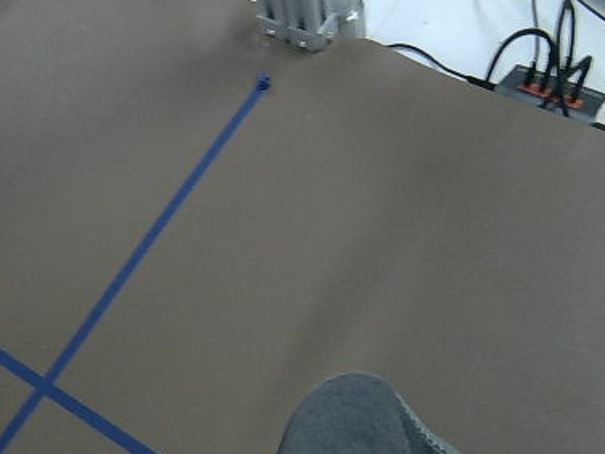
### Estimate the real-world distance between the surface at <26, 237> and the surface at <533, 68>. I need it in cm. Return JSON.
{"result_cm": 48.2}

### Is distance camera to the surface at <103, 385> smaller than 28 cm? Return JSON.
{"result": false}

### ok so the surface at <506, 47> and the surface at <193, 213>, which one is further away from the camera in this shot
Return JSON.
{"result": "surface at <506, 47>"}

